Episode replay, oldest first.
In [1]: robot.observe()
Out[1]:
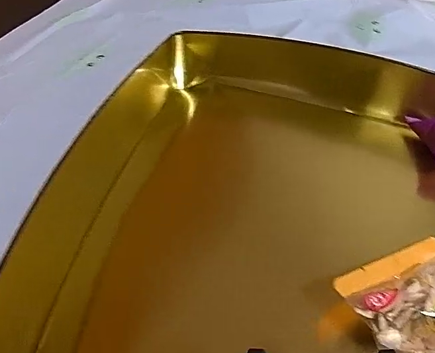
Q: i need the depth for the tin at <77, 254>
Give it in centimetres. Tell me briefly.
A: 21.0 centimetres or so.
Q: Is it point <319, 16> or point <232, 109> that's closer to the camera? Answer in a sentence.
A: Point <232, 109> is closest.
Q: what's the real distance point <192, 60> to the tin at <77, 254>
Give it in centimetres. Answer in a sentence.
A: I'd say 17.1 centimetres.
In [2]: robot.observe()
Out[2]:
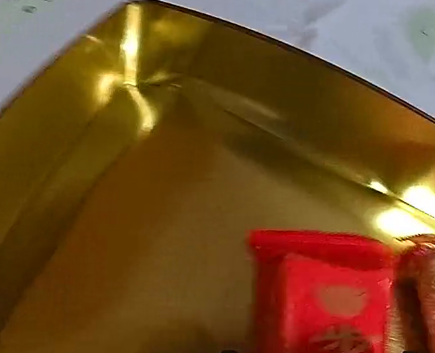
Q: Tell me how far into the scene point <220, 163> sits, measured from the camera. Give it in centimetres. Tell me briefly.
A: Roughly 18.2 centimetres.
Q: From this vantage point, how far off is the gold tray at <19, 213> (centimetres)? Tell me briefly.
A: Roughly 15.3 centimetres from the viewpoint.
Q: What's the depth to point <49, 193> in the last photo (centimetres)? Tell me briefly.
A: Depth: 16.3 centimetres.
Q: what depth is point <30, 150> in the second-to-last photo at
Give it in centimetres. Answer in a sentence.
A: It's roughly 27.6 centimetres from the lens.
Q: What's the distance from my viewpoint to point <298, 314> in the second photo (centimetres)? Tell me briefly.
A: Somewhere near 11.0 centimetres.
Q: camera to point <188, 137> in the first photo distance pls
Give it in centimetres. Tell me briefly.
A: Roughly 27.8 centimetres from the viewpoint.
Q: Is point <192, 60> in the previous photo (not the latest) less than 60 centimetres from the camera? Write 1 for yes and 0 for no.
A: 1
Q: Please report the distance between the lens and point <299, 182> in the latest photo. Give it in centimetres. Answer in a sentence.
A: It's roughly 18.2 centimetres from the lens.
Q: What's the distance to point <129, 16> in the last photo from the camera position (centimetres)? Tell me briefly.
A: Roughly 16.6 centimetres from the viewpoint.
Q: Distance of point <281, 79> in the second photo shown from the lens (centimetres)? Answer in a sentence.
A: Its depth is about 17.6 centimetres.
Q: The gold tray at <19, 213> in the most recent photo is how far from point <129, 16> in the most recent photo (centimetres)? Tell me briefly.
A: 9.2 centimetres or so.
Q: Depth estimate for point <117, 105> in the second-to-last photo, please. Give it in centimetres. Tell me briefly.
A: Maybe 23.8 centimetres.
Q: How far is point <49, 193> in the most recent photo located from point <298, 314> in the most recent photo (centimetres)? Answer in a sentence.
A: It's about 11.4 centimetres.
